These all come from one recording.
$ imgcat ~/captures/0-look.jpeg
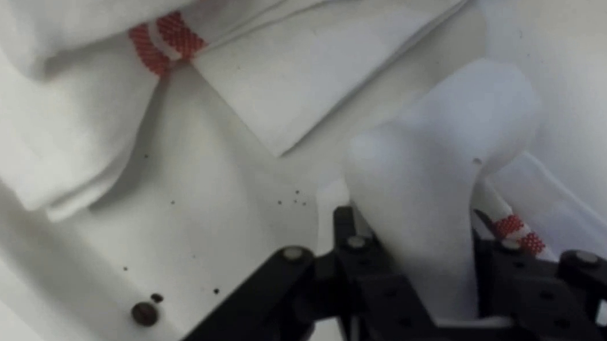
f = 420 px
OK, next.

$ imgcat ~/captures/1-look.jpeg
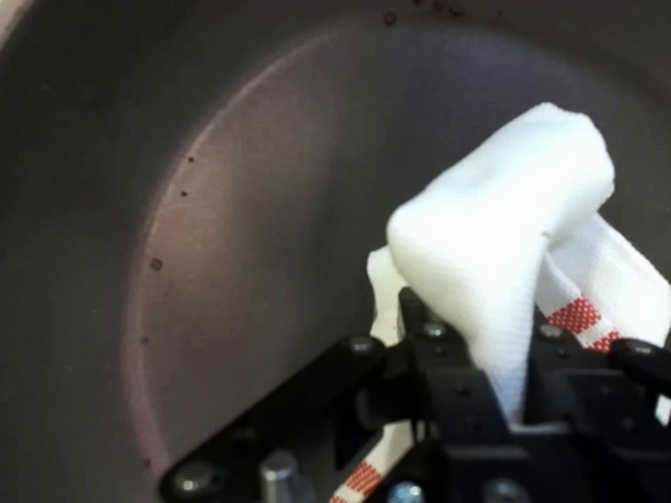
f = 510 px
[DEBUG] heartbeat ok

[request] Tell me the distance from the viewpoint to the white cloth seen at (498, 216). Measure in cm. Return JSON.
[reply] {"estimate_cm": 12.9}
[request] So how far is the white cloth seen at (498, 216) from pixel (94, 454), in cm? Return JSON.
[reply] {"estimate_cm": 16.1}
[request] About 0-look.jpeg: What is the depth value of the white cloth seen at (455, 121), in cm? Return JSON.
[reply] {"estimate_cm": 13.6}
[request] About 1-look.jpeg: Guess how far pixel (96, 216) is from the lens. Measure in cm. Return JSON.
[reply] {"estimate_cm": 18.3}
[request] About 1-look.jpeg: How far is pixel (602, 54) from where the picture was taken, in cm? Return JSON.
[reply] {"estimate_cm": 17.5}
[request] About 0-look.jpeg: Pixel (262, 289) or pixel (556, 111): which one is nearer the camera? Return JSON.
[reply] {"estimate": "pixel (262, 289)"}
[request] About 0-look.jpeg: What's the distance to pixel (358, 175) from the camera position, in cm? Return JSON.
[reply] {"estimate_cm": 13.7}
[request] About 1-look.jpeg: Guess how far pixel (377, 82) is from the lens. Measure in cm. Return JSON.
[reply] {"estimate_cm": 18.3}
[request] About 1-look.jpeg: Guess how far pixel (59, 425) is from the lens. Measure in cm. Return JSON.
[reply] {"estimate_cm": 18.0}
